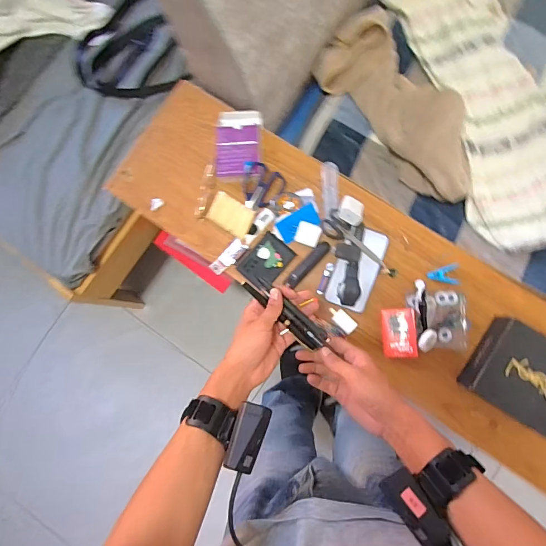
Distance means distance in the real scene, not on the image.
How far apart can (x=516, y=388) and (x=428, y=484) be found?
353mm

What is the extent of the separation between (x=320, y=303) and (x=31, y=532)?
1541mm

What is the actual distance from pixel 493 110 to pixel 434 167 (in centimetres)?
27.7

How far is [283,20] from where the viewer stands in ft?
2.37

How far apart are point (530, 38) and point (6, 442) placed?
2168 millimetres

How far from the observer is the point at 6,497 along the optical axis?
4.621 ft

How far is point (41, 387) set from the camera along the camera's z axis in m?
1.45

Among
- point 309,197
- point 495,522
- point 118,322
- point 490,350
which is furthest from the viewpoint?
point 118,322

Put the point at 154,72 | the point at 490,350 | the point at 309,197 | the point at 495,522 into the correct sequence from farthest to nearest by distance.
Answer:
the point at 154,72
the point at 309,197
the point at 490,350
the point at 495,522

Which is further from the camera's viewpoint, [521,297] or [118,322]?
[118,322]

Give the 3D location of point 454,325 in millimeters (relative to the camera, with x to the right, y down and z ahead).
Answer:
(347, 100, 703)

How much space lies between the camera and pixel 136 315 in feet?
4.84

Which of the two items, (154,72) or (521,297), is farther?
(154,72)

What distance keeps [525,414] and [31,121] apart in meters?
1.36

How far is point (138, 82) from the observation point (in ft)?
3.28

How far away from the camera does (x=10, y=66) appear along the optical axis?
39.75 inches

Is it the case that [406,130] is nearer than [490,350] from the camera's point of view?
No

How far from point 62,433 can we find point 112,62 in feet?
4.55

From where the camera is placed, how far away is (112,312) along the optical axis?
1.47m

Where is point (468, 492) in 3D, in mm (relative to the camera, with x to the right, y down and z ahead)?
(196, 220, 370)

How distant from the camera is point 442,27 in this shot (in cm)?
97.0

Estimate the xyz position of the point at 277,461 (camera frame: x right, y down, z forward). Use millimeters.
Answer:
(8, 301, 588)

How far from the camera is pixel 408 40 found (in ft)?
3.28
